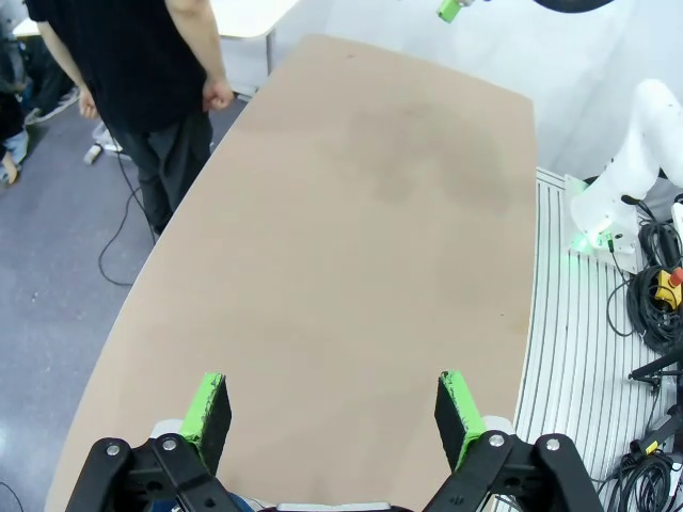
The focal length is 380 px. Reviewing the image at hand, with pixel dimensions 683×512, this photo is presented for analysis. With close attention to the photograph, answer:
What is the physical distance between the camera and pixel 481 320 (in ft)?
1.845

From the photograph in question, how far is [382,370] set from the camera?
520mm

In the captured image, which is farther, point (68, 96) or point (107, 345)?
point (68, 96)

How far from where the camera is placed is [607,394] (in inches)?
25.36

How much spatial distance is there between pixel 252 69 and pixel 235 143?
1.192m

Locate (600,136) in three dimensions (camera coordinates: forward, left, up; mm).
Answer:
(1319, -1067, 598)

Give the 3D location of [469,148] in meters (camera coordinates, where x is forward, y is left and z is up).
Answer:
(0.709, -0.237, 0.253)

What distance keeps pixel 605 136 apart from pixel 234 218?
1543mm

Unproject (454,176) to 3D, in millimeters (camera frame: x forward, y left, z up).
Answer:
(675, -193, 185)

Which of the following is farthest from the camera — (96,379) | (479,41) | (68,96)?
(68,96)

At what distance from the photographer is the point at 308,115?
710 millimetres

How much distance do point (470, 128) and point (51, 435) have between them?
1.758m

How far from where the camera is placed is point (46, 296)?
136.1 cm

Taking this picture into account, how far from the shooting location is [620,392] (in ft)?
2.125

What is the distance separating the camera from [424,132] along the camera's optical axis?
716mm

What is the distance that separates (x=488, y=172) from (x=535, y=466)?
2.241ft

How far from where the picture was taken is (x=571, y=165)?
1517 millimetres

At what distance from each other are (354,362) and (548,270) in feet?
1.645

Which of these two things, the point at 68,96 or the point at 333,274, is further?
the point at 68,96

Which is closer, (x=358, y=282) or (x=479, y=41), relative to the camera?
(x=358, y=282)

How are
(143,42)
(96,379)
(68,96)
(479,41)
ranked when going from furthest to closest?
(68,96), (479,41), (143,42), (96,379)

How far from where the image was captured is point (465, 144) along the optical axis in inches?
28.10

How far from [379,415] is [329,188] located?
374 millimetres
